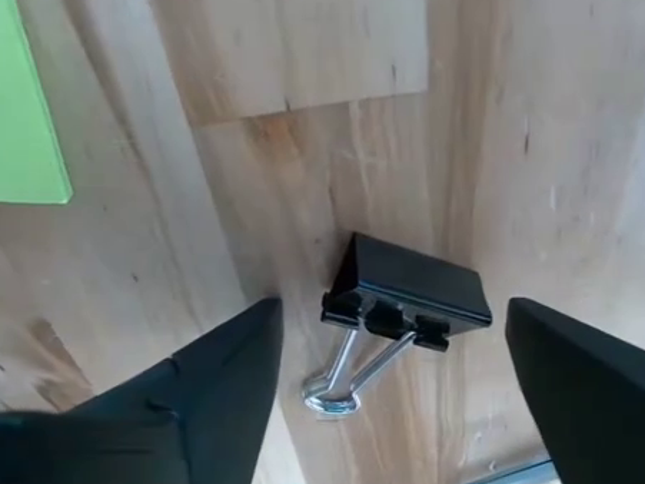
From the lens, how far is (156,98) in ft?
0.267

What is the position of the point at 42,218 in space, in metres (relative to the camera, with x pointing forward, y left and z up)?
(0.093, 0.054, 0.005)

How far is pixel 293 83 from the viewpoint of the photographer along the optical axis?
81 millimetres

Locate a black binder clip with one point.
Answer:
[406,307]

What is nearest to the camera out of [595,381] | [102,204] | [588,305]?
[595,381]

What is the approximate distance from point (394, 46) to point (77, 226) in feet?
0.227

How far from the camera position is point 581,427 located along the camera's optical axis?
0.075m

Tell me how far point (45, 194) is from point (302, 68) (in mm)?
52

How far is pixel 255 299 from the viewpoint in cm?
10.7

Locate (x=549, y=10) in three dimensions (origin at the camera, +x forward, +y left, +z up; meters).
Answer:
(0.076, -0.039, 0.040)

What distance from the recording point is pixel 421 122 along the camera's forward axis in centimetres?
8.6

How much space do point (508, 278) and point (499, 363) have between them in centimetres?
3.0

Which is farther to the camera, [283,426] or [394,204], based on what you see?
[283,426]

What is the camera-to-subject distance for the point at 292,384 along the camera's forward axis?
0.124 meters

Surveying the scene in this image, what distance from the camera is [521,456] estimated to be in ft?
0.500

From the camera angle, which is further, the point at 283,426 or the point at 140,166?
the point at 283,426

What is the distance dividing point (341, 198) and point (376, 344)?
0.043m

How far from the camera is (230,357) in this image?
0.076 m
